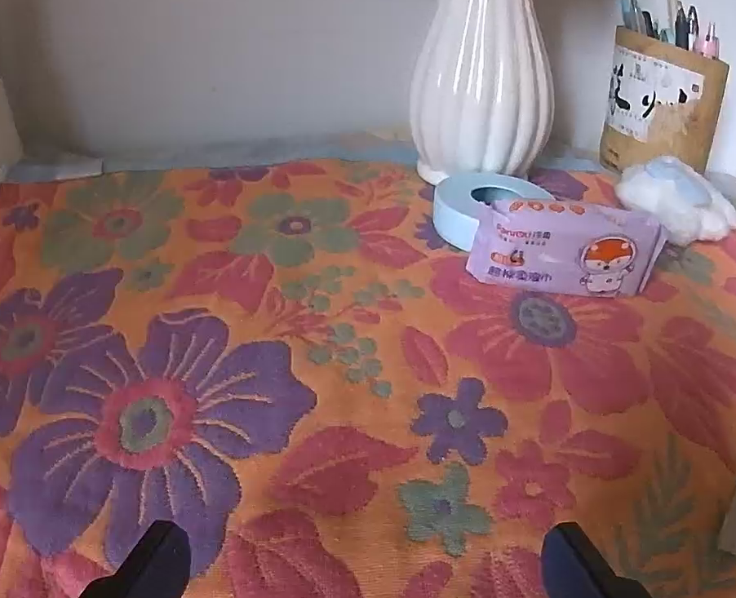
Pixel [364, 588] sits 4.6 inches from the camera.
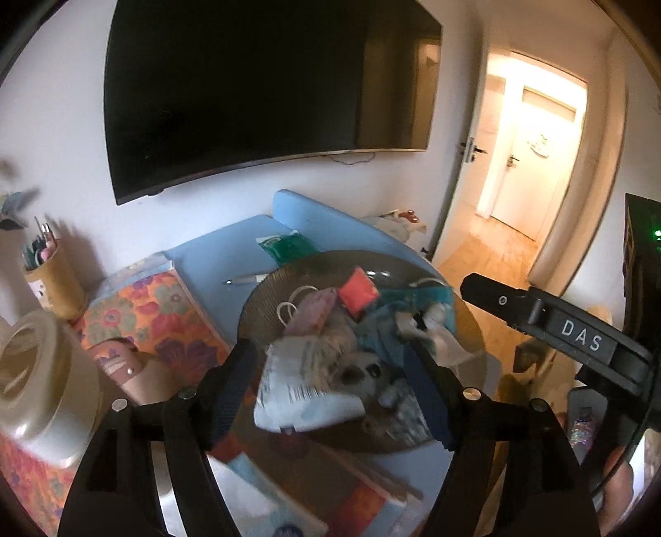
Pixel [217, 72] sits 9.9 inches from the camera.
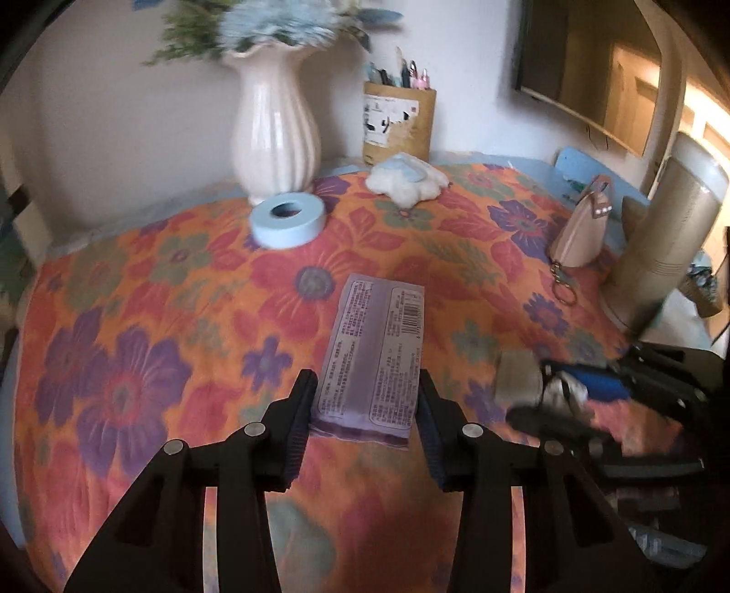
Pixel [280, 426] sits 3.1 inches from the camera.
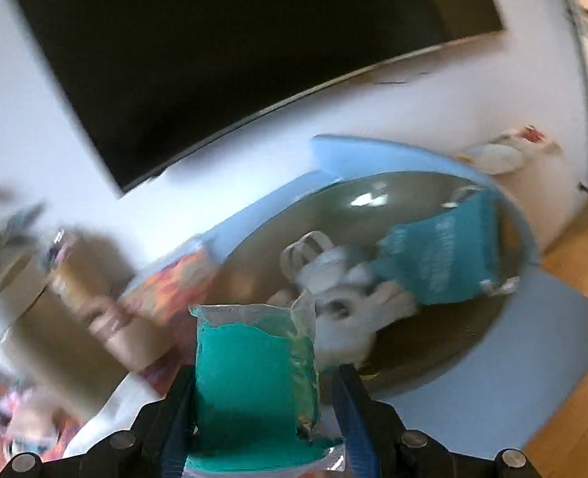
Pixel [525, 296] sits 10.0 inches from the camera.
